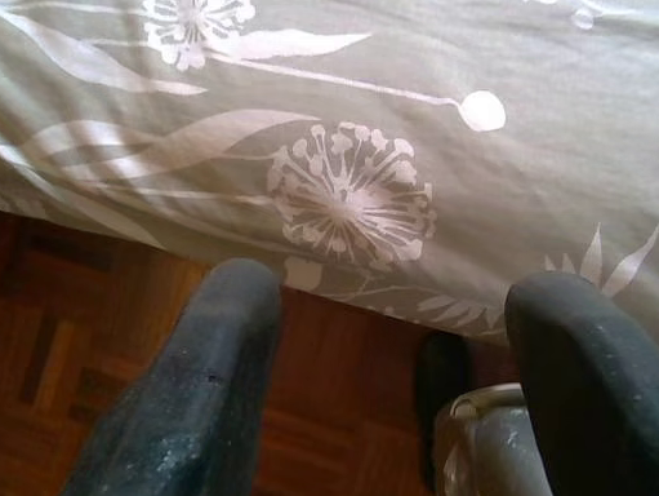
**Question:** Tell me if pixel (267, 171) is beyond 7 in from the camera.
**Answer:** yep

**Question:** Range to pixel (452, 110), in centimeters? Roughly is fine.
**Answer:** ~24 cm

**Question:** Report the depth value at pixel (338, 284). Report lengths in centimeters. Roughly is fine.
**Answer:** ~33 cm

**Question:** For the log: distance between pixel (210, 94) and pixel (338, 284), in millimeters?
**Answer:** ~135 mm

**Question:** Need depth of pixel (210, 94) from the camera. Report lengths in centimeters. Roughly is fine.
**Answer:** ~26 cm

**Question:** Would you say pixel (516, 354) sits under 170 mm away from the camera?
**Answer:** yep

